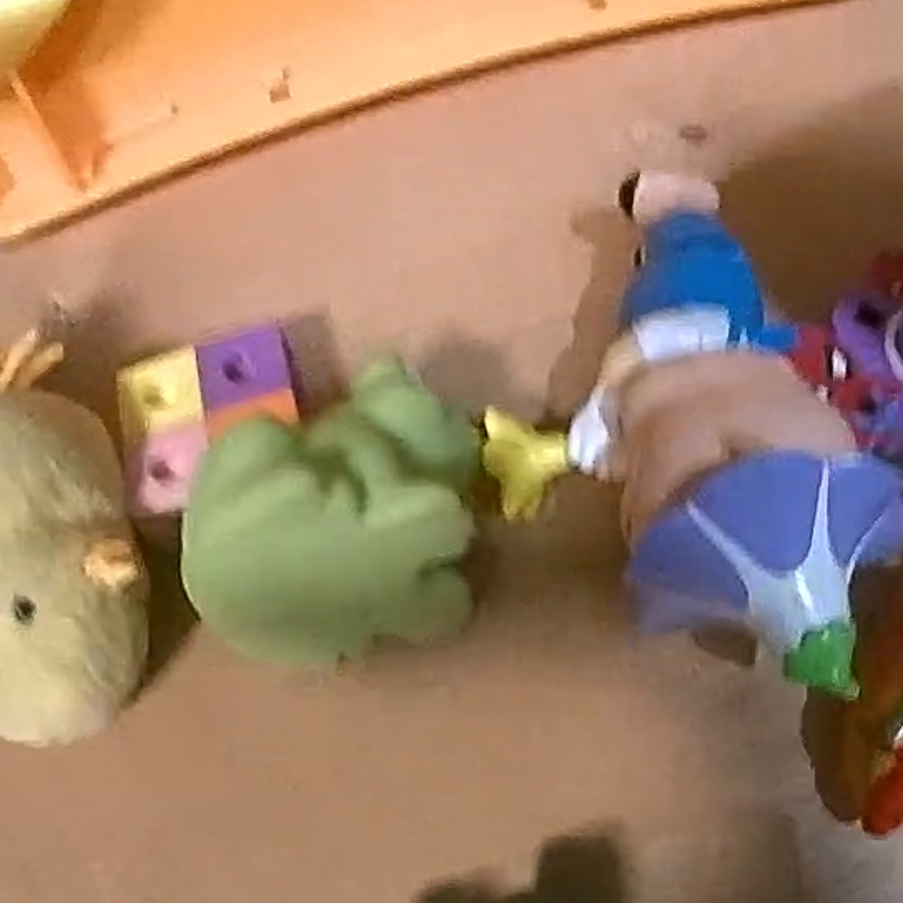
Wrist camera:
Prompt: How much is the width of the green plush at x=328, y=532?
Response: ~4.8 centimetres.

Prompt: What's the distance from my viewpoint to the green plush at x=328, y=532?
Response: ~16.4 centimetres.

